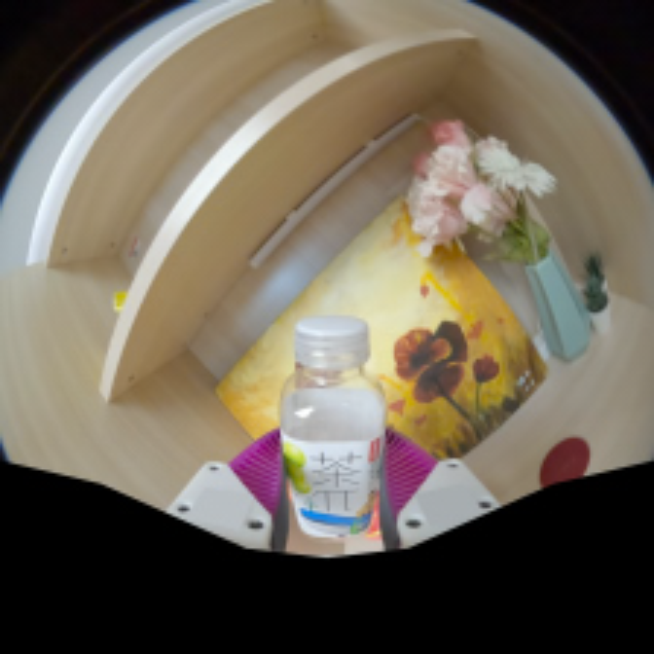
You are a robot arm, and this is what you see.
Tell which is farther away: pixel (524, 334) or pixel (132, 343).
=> Pixel (524, 334).
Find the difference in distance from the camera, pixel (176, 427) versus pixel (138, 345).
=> 8.3 cm.
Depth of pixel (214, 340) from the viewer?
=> 48.0 cm.
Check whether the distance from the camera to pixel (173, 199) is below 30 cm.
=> No.
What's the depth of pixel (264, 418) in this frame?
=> 44.4 cm.
